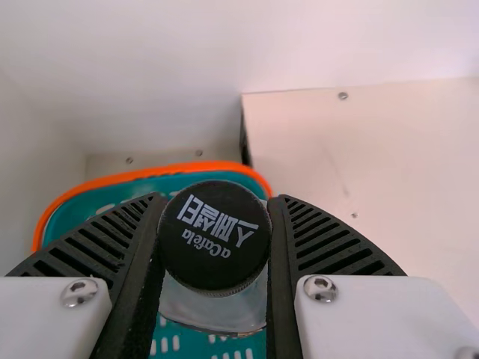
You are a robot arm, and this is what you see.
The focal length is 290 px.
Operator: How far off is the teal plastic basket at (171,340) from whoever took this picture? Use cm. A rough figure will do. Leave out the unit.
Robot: 46
